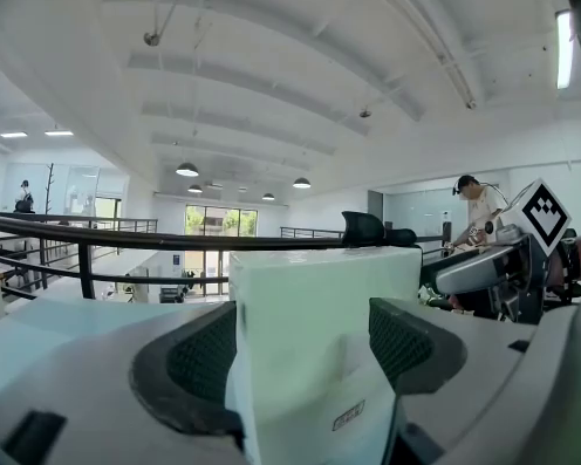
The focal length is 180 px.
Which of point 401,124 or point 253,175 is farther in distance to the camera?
point 253,175

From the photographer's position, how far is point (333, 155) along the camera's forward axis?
5700 millimetres

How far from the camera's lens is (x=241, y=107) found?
357.7 cm

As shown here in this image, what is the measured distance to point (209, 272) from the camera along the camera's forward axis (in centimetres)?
850.9

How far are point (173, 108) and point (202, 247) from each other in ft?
15.265

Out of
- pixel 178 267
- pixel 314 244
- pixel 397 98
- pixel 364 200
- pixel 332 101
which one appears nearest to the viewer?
pixel 314 244

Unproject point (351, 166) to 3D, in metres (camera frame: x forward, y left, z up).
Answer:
(5.048, -1.901, 2.033)

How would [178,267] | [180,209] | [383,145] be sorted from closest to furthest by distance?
[383,145] < [180,209] < [178,267]

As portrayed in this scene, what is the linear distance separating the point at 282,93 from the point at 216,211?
16.810 ft

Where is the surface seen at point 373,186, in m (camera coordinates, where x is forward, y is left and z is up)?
(4.473, -2.283, 1.250)

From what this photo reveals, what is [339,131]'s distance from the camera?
4.411 metres

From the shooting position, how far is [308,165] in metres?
6.654

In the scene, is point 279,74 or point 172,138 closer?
point 279,74

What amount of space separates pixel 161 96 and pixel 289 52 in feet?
10.106

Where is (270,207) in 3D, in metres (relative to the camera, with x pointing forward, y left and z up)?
(7.484, 0.884, 1.045)

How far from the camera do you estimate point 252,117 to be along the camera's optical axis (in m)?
4.013

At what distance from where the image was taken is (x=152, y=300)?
684.6 centimetres

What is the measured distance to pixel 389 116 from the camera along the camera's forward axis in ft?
10.974

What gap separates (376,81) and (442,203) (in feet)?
13.085

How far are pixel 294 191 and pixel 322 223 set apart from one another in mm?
1882

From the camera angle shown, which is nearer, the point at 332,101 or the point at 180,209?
the point at 332,101

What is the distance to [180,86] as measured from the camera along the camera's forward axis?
105.20 inches

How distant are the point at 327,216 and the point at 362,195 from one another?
1.619m
